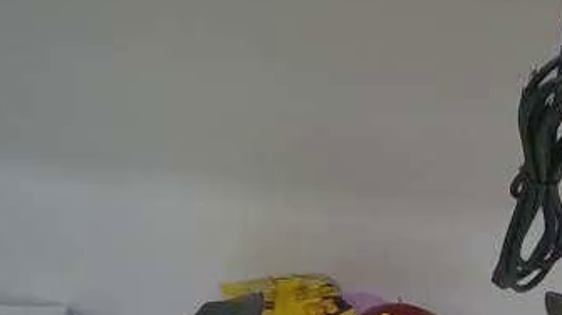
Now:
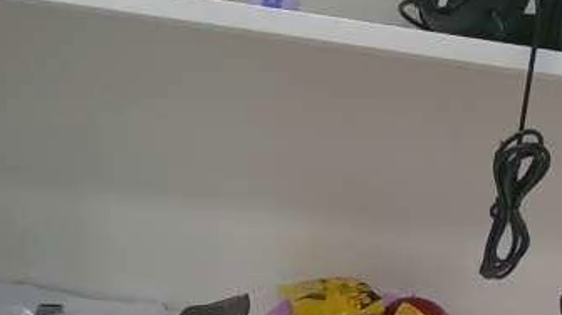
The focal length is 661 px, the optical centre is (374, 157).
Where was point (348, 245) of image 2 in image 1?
[314, 230]
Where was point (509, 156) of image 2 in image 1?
[547, 96]
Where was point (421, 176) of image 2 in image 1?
[412, 138]
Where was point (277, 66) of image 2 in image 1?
out of view
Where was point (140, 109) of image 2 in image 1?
[24, 46]
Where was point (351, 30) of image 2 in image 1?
out of view
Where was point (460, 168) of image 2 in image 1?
[464, 127]
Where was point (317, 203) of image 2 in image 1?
[272, 174]
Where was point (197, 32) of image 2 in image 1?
out of view
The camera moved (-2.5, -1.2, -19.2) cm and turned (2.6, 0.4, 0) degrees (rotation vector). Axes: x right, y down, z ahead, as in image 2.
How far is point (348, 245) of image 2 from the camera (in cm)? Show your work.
Same point in image 1: (314, 230)
Lens distortion: small
Corrected for the turn = (314, 230) rotated by (-2.6, -0.4, 0) degrees = (309, 261)
Parallax in x = 309 - 348 = -39 px
Pixels from centre = 309 - 374 = -65 px
Depth = (focal length * move right - pixels from centre * move ahead) / parallax = (661 * (-2.5) - (-65) * (-19.2)) / (-39) = (-1652.5 - 1248) / (-39) = -2900.5 / (-39) = 74.4 cm
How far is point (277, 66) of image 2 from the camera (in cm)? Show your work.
Same point in image 1: out of view, so can't triangulate
Depth by eye: about 71.2 cm
